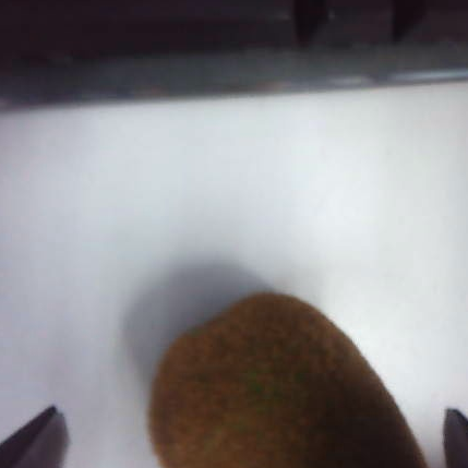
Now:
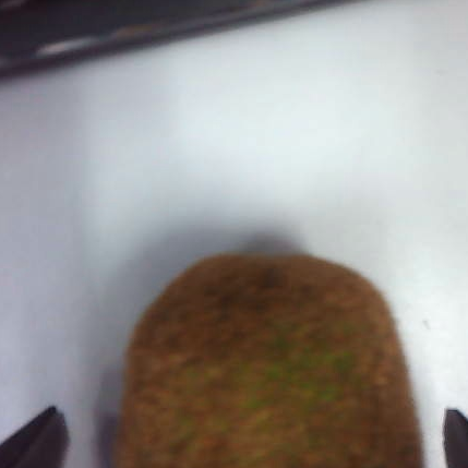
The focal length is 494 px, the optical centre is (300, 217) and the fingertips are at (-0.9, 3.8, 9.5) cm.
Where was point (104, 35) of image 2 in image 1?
[125, 92]
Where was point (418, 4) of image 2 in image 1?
[373, 105]
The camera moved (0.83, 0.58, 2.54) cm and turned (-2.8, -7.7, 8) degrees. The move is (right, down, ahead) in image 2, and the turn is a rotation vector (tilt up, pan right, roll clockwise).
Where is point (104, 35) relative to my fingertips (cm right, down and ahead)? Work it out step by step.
In image 1: (125, 92)
Lens distortion: small
With the camera's turn undone = (125, 92) rotated by (2.8, 7.7, -8) degrees = (178, 92)
Shift in x = 178 - 104 = 74 px
Pixels from centre = 178 - 300 = -122 px
Depth = (focal length * move right - pixels from centre * move ahead) / shift = (494 * 0.83 - (-122) * 2.54) / 74 = (410.02 - (-309.88)) / 74 = 719.9 / 74 = 9.7 cm
Right of the camera = (x - centre x) * depth / focal length = (104 - 300) * 9.7 / 494 = -3.8 cm
Down from the camera = (y - centre y) * depth / focal length = (35 - 217) * 9.7 / 494 = -3.6 cm
Offset = (right, down, depth) - fingertips = (-3.8, -3.6, 9.7) - (-0.9, 3.8, 9.5) = (-2.9, -7.4, 0.2) cm
Would closing now pinch that exact spot? no
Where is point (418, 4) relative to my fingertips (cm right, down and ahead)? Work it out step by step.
In image 1: (373, 105)
Lens distortion: small
With the camera's turn undone = (373, 105) rotated by (2.8, 7.7, -8) degrees = (425, 62)
Shift in y = 62 - 4 = 58 px
Pixels from centre = 62 - 217 = -155 px
Depth = (focal length * move down - pixels from centre * move ahead) / shift = (494 * 0.58 - (-155) * 2.54) / 58 = (286.52 - (-393.7)) / 58 = 680.22 / 58 = 11.7 cm
Right of the camera = (x - centre x) * depth / focal length = (418 - 300) * 11.7 / 494 = 2.8 cm
Down from the camera = (y - centre y) * depth / focal length = (4 - 217) * 11.7 / 494 = -5.0 cm
Offset = (right, down, depth) - fingertips = (2.8, -5.0, 11.7) - (-0.9, 3.8, 9.5) = (3.7, -8.8, 2.2) cm
Would closing now pinch that exact spot? no
